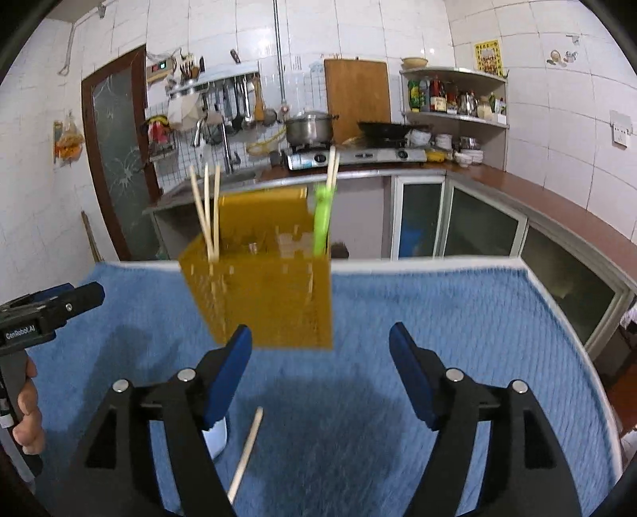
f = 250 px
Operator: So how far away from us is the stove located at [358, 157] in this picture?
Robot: around 1077 millimeters
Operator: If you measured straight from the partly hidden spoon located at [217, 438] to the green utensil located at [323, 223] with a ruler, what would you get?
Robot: around 243 millimeters
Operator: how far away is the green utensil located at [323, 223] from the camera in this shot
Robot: around 244 millimeters
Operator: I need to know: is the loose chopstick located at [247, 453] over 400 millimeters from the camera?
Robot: no
